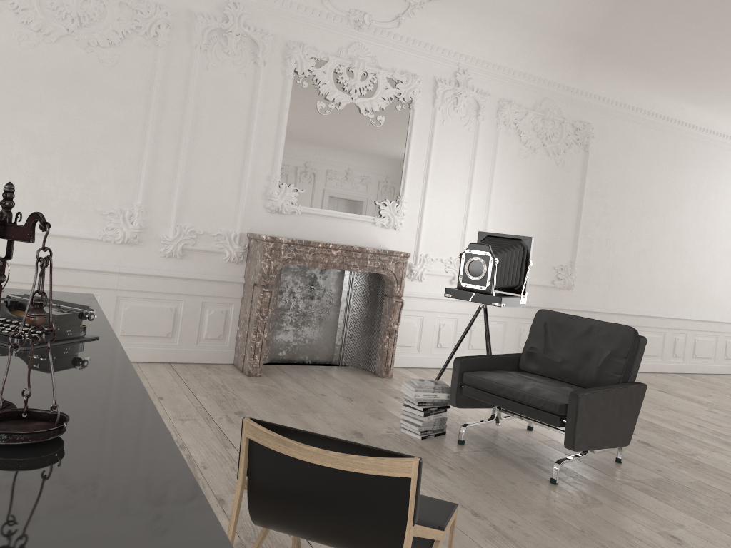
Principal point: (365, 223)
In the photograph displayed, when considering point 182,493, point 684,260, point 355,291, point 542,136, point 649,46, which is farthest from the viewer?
point 684,260

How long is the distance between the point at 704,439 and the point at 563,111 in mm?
3972

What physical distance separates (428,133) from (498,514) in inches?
169

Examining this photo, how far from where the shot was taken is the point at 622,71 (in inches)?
306

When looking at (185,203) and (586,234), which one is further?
(586,234)

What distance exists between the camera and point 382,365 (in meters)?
6.15

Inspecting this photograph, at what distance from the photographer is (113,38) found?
17.4 ft

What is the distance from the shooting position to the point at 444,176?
22.7 feet

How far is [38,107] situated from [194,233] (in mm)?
1615

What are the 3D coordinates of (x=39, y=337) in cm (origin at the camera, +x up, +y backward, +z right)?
(-23, -125, -64)

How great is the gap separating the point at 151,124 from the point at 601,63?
5254 millimetres

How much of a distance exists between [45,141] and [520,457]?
4.35m

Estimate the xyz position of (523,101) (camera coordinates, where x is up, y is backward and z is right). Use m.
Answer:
(1.43, -7.38, 1.85)

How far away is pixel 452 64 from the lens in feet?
22.5

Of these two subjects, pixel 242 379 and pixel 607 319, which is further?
pixel 607 319

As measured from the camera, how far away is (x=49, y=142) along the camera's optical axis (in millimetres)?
5119

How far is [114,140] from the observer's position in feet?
17.5

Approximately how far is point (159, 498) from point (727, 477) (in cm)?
465

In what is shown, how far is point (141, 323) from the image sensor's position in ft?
18.0

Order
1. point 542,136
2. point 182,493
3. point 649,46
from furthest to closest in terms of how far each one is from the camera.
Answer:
point 542,136, point 649,46, point 182,493

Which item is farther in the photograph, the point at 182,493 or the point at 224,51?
the point at 224,51

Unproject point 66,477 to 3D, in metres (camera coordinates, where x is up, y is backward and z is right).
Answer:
(-0.43, -1.06, -0.50)

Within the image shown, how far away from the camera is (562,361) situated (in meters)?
4.60
